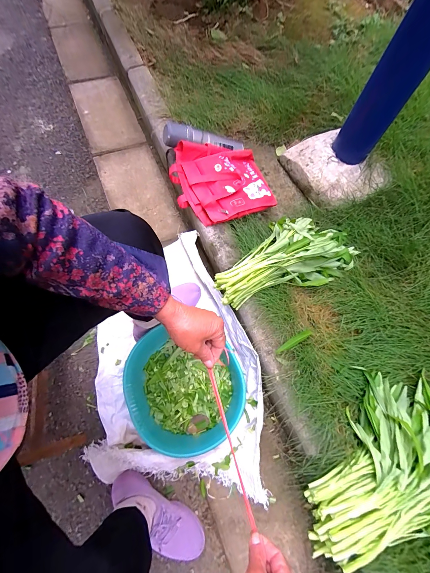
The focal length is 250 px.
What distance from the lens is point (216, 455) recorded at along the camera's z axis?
649 millimetres

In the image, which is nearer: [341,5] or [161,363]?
[161,363]

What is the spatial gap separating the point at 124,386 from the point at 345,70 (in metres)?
1.47

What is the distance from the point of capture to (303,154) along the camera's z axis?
0.89 meters

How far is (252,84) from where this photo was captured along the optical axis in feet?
3.30

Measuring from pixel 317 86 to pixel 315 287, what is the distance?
2.994 feet

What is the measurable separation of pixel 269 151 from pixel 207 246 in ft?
1.74

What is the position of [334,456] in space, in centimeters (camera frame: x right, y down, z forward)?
(25.6, 36.5, 52.7)

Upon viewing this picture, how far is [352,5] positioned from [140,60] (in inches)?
51.63

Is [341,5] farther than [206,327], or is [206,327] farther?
[341,5]

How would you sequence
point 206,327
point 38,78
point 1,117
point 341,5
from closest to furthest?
1. point 206,327
2. point 1,117
3. point 38,78
4. point 341,5

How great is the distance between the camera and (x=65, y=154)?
3.397 ft

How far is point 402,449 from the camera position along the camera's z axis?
1.669 feet

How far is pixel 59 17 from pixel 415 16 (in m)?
1.78

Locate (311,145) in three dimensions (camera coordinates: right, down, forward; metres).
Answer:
(0.349, -0.510, 0.886)

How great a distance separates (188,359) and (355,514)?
0.48 meters

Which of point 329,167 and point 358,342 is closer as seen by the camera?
point 358,342

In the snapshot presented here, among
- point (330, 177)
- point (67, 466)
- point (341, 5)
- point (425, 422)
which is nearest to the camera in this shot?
point (425, 422)

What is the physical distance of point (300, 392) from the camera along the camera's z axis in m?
0.55

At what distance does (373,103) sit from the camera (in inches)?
27.19

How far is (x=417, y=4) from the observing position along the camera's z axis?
535 mm

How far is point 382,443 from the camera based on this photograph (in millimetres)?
519

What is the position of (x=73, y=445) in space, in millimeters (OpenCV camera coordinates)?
(-350, 391, 606)
